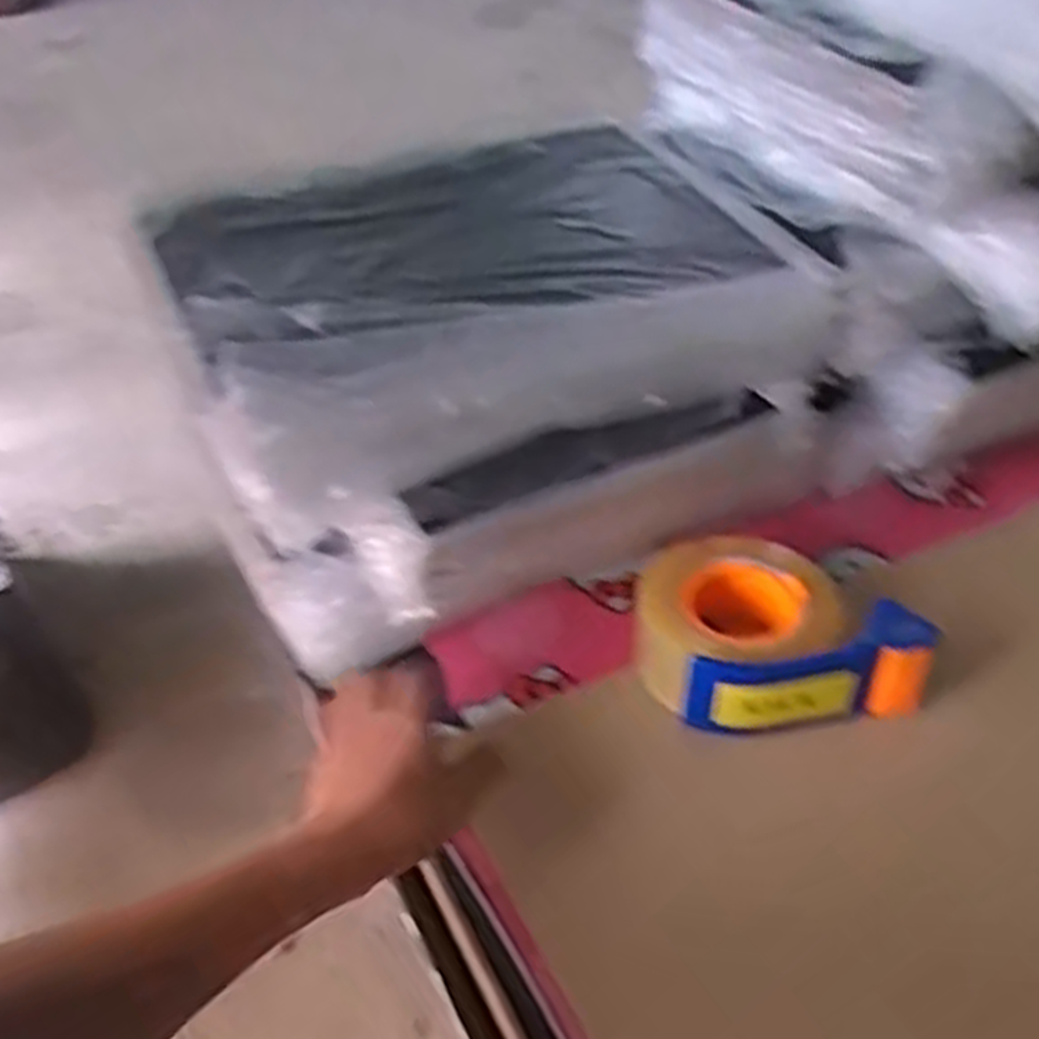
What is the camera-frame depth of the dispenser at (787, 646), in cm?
68.3
